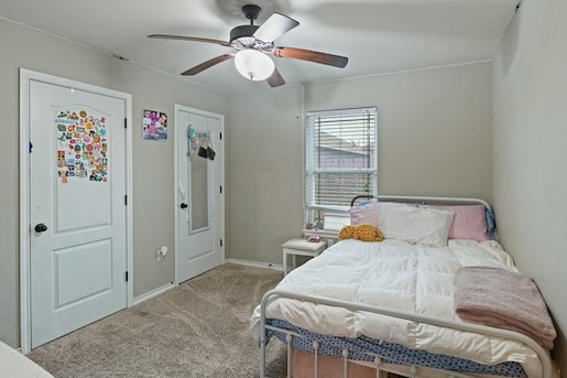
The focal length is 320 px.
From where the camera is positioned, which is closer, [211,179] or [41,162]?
[41,162]

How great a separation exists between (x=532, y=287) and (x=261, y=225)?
3.10 metres

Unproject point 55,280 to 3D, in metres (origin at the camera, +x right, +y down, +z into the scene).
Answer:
(-1.81, 0.72, 2.69)

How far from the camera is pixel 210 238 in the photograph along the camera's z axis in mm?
4254

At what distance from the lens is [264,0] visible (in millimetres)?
1967

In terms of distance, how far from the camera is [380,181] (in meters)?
3.57

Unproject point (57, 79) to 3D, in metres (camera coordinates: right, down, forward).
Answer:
(-1.80, -0.88, 2.60)

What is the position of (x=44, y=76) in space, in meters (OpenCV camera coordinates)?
(-1.85, -0.88, 2.51)

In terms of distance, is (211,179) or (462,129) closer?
(462,129)

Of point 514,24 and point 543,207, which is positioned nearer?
point 543,207

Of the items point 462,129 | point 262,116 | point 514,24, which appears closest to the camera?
point 514,24

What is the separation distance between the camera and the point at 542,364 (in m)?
1.27

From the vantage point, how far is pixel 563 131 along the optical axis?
1276 millimetres

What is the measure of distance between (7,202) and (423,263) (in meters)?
3.02

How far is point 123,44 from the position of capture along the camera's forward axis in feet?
8.97

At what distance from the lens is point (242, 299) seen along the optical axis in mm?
3317

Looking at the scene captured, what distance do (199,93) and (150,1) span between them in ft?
6.38

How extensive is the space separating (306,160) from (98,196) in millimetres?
2236

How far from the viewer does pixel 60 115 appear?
2.65 m

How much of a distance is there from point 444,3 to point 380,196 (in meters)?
2.03

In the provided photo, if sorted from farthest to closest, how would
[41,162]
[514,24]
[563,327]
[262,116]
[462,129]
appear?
[262,116] > [462,129] > [41,162] > [514,24] > [563,327]

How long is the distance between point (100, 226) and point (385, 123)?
3060mm

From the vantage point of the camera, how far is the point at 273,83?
2.60 metres
